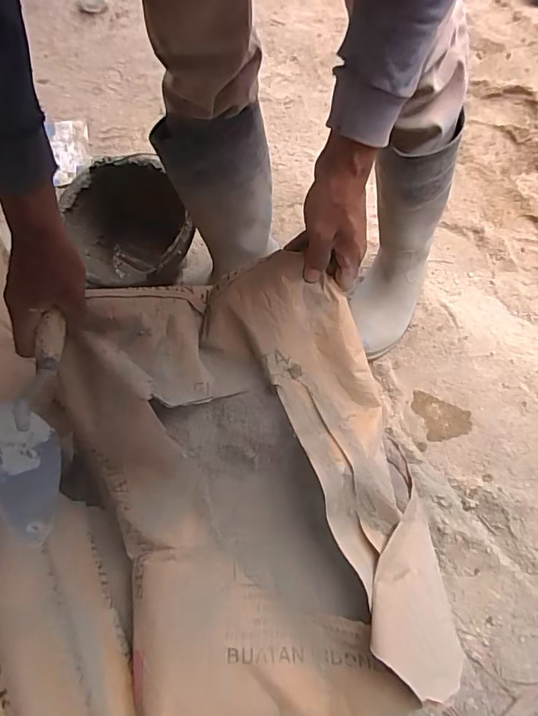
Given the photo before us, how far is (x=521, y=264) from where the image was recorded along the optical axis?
1.015 m

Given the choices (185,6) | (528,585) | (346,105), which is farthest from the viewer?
(528,585)

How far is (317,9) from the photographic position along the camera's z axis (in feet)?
4.440

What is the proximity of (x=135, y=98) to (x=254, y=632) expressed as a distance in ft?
4.038

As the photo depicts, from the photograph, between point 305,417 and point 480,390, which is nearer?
point 305,417

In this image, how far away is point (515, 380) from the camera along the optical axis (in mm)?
854

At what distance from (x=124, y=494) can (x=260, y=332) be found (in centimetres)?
28.9

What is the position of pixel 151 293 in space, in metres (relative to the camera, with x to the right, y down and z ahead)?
(-0.141, -0.077, 0.576)

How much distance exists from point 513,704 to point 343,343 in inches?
23.83

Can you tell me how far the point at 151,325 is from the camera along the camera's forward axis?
553 mm

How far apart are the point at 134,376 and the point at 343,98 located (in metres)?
0.353

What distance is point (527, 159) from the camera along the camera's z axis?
111.4 cm

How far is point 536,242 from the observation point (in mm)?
1038

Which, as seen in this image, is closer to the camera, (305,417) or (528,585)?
(305,417)

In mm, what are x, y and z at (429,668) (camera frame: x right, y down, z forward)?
(169, 326, 490)

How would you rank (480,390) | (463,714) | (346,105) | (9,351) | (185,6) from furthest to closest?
1. (480,390)
2. (463,714)
3. (9,351)
4. (185,6)
5. (346,105)

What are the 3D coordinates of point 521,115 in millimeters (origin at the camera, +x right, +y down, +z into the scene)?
(619, -592, 1145)

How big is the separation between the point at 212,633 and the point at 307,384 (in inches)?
12.34

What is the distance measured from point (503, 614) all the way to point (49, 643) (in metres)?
0.653

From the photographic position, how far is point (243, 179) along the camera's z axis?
729mm

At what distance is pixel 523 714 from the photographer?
0.669 meters

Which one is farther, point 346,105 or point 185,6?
point 185,6

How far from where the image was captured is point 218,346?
0.569 metres
